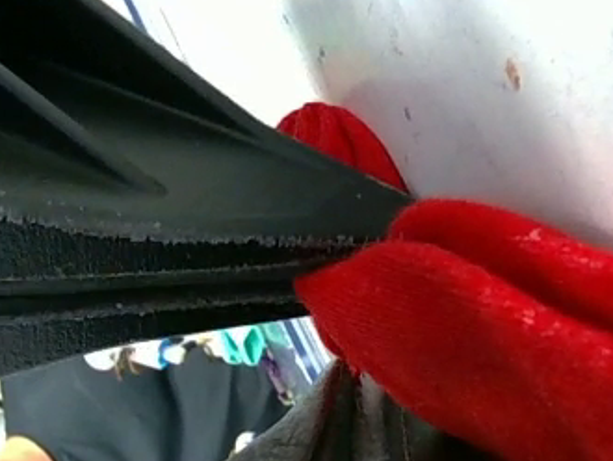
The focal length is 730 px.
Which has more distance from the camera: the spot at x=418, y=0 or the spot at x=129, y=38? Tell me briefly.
Probably the spot at x=129, y=38.
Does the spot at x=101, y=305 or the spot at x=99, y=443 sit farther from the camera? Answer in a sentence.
The spot at x=99, y=443 is more distant.
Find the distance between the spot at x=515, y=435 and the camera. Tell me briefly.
Looks like 0.07m.
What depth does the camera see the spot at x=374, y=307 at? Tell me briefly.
Depth: 0.08m.
